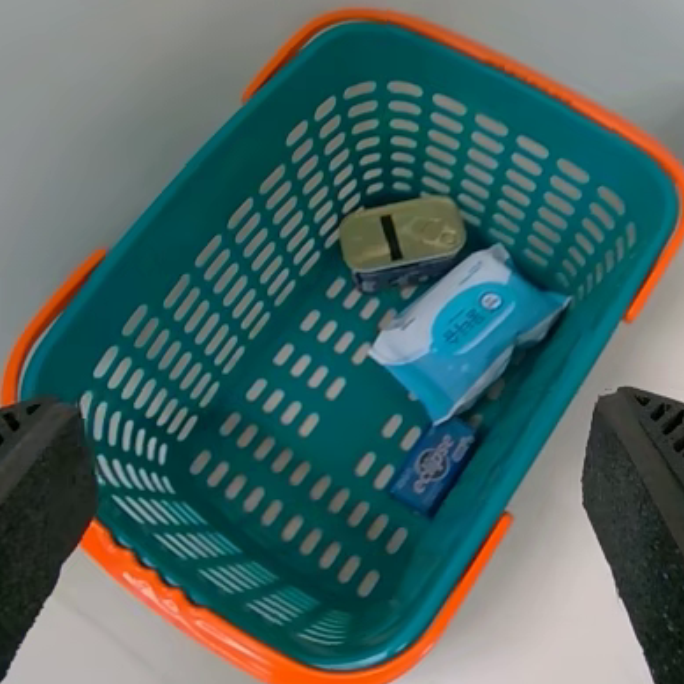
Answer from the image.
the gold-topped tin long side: 0.102 meters
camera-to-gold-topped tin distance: 0.562 meters
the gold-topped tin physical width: 0.067 meters
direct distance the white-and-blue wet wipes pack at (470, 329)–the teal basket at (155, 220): 0.245 meters
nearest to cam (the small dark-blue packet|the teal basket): The teal basket
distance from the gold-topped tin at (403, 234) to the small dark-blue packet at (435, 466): 0.189 meters
